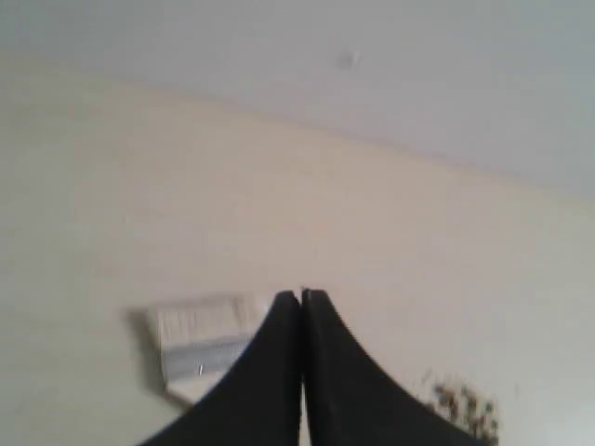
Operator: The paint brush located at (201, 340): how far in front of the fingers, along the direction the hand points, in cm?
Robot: Around 21.5 cm to go.
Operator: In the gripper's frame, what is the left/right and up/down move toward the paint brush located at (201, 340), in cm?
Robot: You'd move 8.0 cm left and 16.9 cm down.
